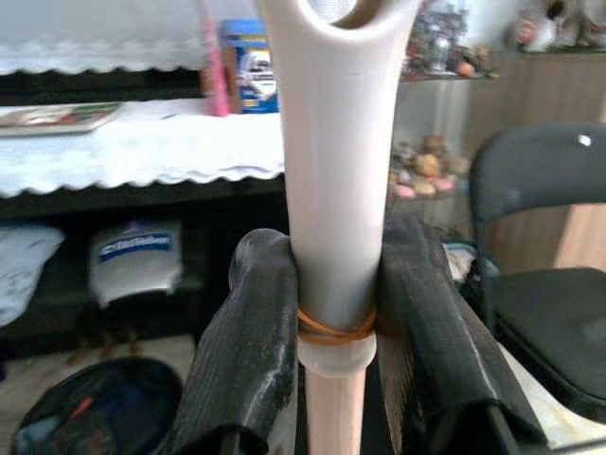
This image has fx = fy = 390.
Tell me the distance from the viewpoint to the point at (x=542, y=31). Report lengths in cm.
~117.8 cm
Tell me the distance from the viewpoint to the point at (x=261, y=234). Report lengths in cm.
~9.2 cm
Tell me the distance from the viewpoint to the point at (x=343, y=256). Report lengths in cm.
~7.9 cm
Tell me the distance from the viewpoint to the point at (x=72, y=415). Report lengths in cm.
~73.2 cm
